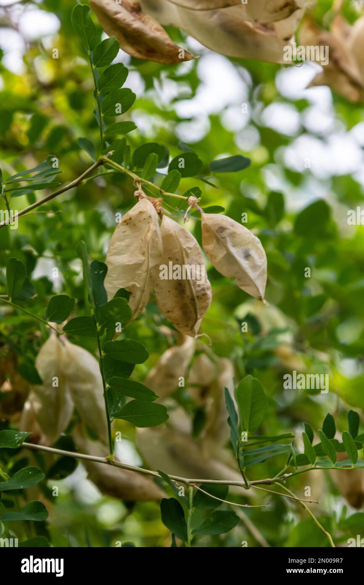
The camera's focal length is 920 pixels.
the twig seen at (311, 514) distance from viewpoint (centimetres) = 45.5
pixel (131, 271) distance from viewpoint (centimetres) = 44.0
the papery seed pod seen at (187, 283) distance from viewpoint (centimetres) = 44.7
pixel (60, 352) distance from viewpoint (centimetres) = 55.4
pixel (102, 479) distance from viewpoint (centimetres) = 59.1
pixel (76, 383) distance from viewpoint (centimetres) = 54.4
